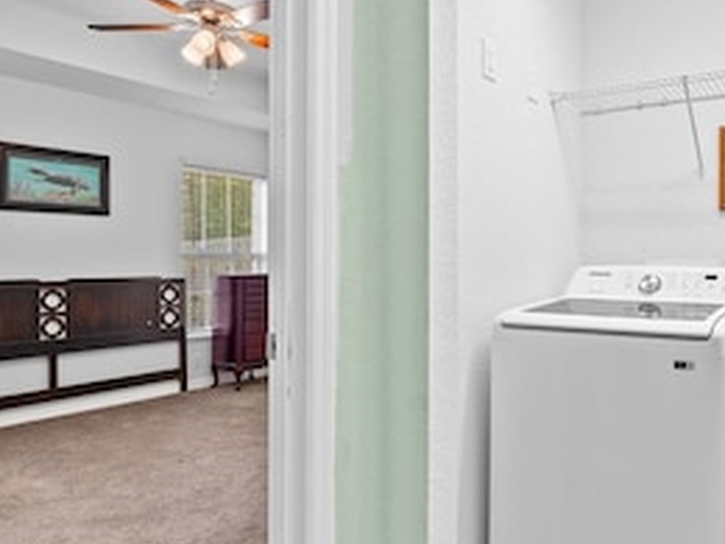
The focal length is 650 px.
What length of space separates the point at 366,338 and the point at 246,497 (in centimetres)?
203

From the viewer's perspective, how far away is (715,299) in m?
1.95

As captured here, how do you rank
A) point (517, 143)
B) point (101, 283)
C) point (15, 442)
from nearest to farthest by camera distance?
point (517, 143)
point (15, 442)
point (101, 283)

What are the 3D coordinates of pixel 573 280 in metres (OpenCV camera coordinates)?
(0.81, 0.03, 2.34)

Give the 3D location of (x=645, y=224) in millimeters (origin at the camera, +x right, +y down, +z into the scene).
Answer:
(1117, -185, 2351)

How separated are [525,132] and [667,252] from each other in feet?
2.45

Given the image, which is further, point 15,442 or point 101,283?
point 101,283

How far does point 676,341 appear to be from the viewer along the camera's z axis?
1.51 meters

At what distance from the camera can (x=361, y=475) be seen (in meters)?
1.54

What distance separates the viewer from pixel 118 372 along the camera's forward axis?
5.59 metres

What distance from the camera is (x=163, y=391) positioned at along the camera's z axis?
5.83 m

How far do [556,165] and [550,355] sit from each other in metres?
0.90

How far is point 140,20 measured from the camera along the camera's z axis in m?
4.62

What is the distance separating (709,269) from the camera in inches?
79.4

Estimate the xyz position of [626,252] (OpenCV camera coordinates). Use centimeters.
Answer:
(106, -8, 241)

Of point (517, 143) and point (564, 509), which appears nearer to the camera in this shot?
point (564, 509)

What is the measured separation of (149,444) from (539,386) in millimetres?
3150

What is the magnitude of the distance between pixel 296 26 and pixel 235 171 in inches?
200

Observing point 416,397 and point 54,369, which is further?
point 54,369

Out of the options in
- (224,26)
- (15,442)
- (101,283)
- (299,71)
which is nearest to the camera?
(299,71)

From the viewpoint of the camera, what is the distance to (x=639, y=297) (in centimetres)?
213

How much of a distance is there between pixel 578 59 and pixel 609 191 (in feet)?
1.84

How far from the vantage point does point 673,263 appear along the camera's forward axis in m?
2.28
